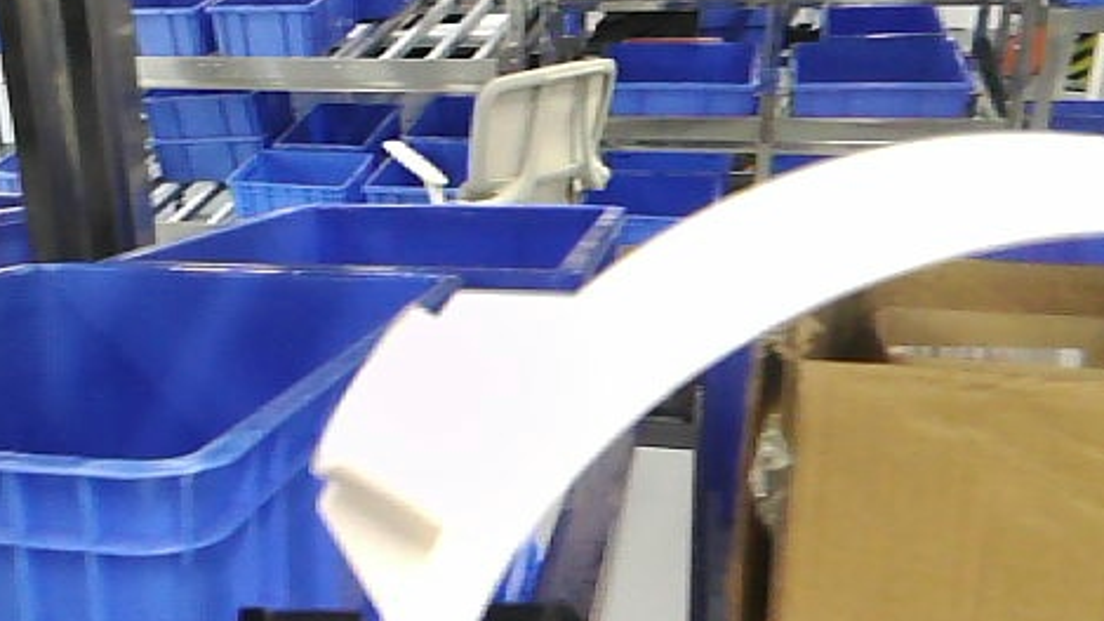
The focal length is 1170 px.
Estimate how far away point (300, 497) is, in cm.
45.6
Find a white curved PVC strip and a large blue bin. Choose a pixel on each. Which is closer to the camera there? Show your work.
White curved PVC strip: at (481, 408), depth ≈ 10.6 cm
Large blue bin: at (490, 248), depth ≈ 118.1 cm
Depths: 10.6 < 118.1
Closer: white curved PVC strip
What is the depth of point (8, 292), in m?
0.789
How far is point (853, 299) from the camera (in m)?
0.666
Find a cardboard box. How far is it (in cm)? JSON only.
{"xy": [952, 584], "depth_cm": 42.5}
